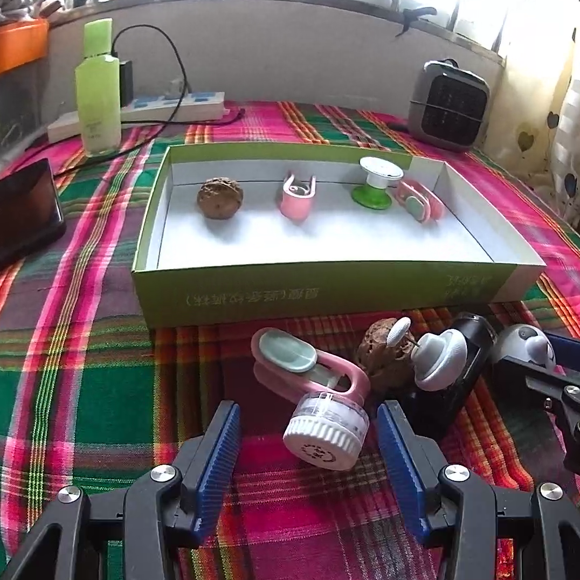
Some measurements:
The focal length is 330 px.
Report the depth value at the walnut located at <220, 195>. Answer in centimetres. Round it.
19cm, roughly.
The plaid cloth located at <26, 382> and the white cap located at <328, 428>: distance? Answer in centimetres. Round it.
About 14cm apart.
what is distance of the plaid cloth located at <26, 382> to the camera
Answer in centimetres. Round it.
I'd estimate 11cm.
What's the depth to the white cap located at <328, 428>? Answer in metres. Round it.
About 0.10m.
